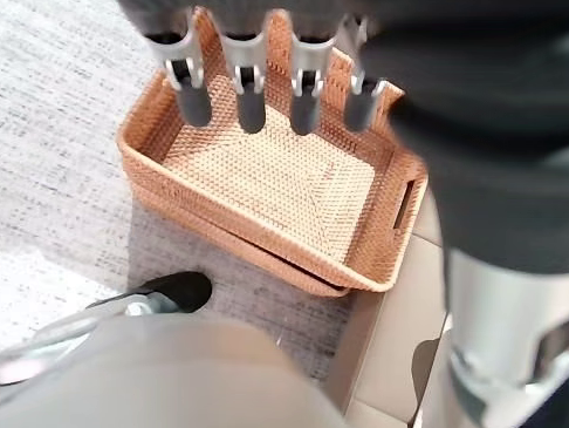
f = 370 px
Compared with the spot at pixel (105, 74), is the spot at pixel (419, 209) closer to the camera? Yes.
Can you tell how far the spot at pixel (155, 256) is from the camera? 65.0 cm.
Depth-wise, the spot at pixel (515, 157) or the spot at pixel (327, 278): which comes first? The spot at pixel (515, 157).
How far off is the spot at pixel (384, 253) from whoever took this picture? 55.1 cm.
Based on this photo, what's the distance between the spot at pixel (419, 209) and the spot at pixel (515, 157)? 53.1 cm.
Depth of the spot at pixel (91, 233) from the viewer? 63.1 cm.
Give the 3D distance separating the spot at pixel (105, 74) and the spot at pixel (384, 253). 60.7 cm.
